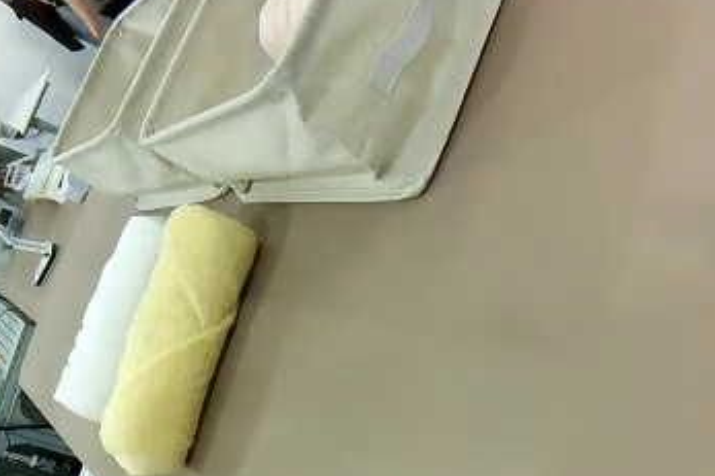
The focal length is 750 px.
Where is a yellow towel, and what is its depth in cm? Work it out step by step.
Location: (190, 299)
Opposite edges: (131, 474), (218, 214)
Size in the image = sqrt((218 - 131)^2 + (474 - 214)^2) = 274 px
Physical size ≈ 22.1 cm
Depth = focal length * physical size / size in the image = 750 * 22.1 / 274 = 60.5 cm
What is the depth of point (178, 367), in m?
0.587
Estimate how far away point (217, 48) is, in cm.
65.7
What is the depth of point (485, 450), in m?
0.370
